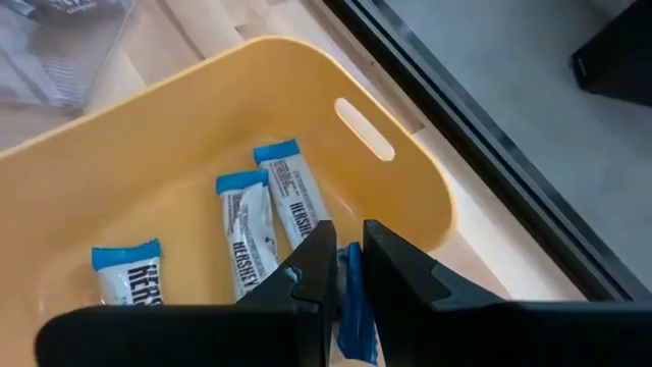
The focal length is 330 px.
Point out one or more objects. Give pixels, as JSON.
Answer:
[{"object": "blue-and-white bar", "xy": [356, 305]}]

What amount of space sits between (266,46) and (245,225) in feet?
0.332

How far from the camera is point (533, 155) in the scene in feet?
4.821

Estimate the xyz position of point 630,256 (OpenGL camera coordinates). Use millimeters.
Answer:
(1242, -303, -1339)

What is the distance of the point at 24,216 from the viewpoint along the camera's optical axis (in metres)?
0.145

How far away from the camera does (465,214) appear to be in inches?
10.13

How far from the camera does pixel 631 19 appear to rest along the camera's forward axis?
1.522 meters

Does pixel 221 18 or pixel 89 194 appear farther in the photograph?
pixel 221 18

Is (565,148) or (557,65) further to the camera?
(557,65)

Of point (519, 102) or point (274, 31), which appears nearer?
point (274, 31)

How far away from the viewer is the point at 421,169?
176 millimetres

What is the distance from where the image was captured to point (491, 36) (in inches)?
70.16

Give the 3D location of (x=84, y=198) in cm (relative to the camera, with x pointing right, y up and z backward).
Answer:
(-11.8, -0.8, -16.2)

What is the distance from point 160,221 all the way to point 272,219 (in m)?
0.067

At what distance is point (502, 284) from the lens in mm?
239

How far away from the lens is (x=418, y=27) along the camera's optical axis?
5.537 feet

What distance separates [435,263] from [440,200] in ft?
0.316

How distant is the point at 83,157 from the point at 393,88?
238mm
